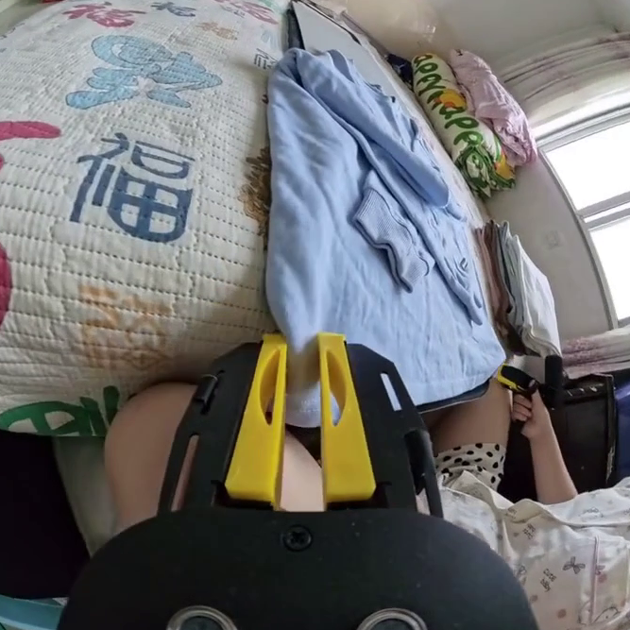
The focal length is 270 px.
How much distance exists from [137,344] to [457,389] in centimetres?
54.6

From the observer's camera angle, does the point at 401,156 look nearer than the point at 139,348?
No

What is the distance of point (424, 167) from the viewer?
0.513 m

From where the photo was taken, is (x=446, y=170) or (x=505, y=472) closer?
(x=505, y=472)

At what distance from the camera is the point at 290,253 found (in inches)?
10.65

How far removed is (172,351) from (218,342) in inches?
1.89

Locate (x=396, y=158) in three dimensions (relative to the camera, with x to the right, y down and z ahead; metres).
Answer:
(0.176, -0.338, 0.505)

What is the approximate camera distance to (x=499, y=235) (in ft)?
3.765

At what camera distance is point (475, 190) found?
207.1 centimetres

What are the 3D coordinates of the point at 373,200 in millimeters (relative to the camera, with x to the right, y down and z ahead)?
(97, -188, 412)

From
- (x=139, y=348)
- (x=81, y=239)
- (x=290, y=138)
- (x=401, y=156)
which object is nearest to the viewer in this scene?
(x=81, y=239)

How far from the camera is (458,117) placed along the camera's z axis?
1618 millimetres

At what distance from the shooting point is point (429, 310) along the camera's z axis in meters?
0.472

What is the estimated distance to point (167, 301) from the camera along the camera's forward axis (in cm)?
21.1

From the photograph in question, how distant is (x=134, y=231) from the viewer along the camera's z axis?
0.189 metres

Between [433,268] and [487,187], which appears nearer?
[433,268]

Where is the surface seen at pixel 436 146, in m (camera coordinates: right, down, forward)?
(0.771, -1.061, 1.392)

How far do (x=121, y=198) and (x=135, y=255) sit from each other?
5.7cm

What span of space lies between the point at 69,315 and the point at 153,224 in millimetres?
106

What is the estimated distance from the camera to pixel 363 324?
0.335m

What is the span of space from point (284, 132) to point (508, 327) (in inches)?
47.19

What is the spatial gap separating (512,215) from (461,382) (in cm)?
241.8

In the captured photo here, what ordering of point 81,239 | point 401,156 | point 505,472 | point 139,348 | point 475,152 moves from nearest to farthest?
point 81,239 < point 139,348 < point 401,156 < point 505,472 < point 475,152
